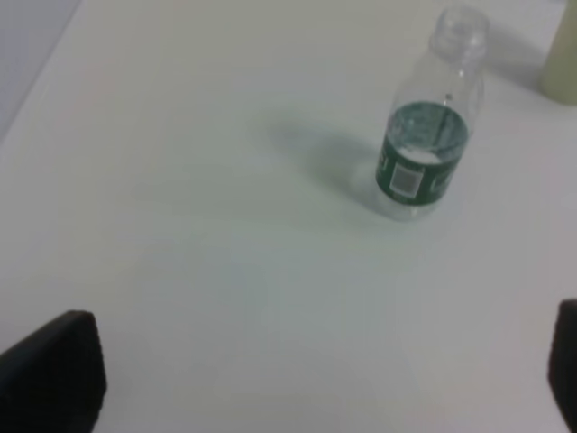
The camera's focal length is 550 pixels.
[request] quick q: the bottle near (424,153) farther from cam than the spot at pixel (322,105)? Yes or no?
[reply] no
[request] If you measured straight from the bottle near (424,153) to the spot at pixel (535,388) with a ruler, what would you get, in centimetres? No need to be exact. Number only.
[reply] 16
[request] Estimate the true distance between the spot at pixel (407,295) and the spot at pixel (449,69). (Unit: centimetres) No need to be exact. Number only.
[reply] 16
